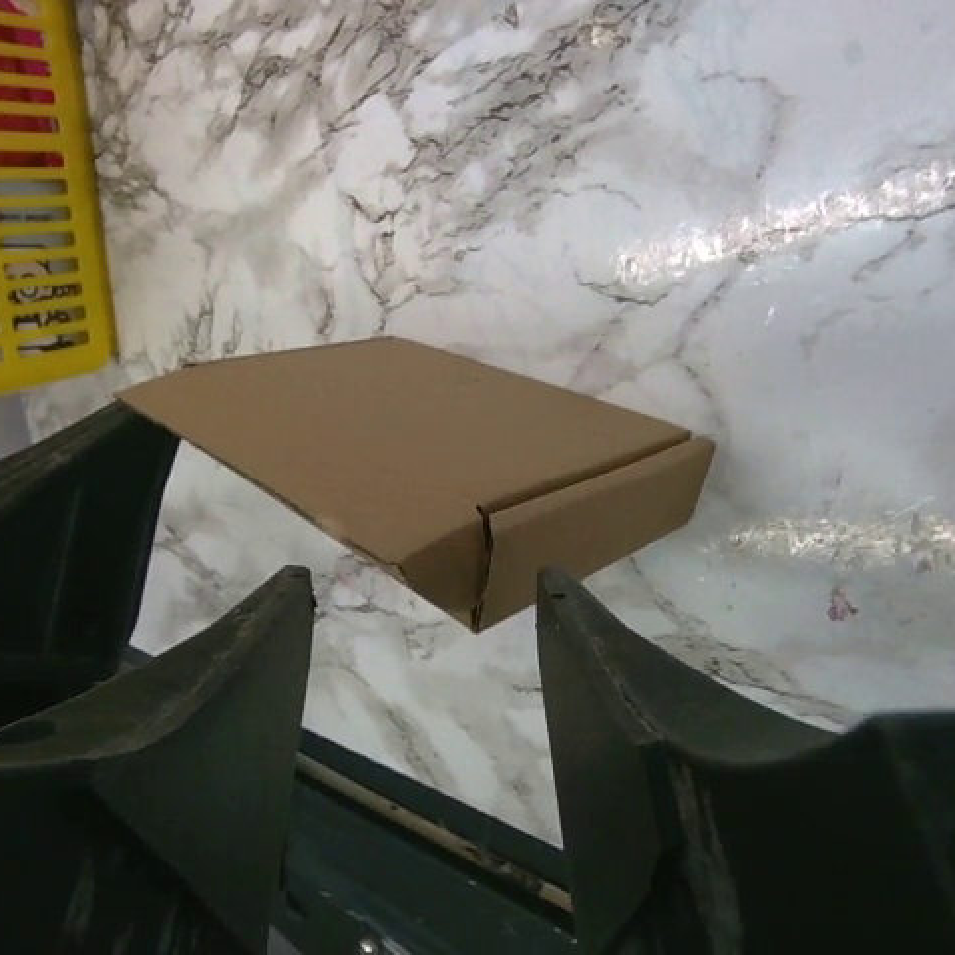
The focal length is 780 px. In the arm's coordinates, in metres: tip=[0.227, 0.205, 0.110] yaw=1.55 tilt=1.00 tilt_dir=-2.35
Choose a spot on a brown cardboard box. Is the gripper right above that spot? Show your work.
Brown cardboard box: at (464, 472)
Going straight down, the gripper lands at: (463, 571)
Error right in the picture ≈ -0.015 m
Error up in the picture ≈ 0.015 m
Picture right, in the arm's axes = (cos(yaw), sin(yaw)) = (cos(1.55), sin(1.55)) = (0.021, 1.000)
Picture up, in the arm's axes = (-sin(yaw), cos(yaw)) = (-1.000, 0.021)
Move = error right × picture right + error up × picture up = -0.015 × (0.021, 1.000) + 0.015 × (-1.000, 0.021) = (-0.015, -0.015) m
Goal = tip + move = (0.227, 0.205) + (-0.015, -0.015) = (0.212, 0.190) m
Length of the move = √((-0.015)² + (-0.015)²) = 0.021 m
Lined up (within 0.02 m)? 0.021 ≥ 0.02, so no
